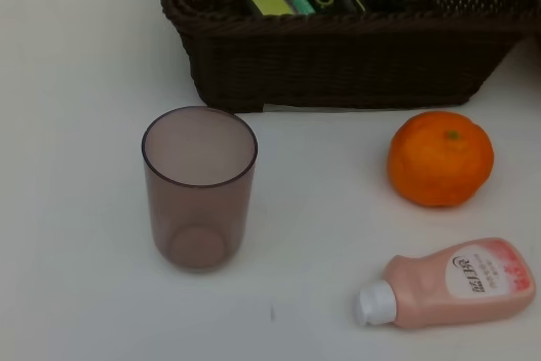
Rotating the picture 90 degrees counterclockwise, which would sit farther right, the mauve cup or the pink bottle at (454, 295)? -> the pink bottle
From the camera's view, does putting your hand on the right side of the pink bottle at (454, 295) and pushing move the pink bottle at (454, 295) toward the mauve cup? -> yes
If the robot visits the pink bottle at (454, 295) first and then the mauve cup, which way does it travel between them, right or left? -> left
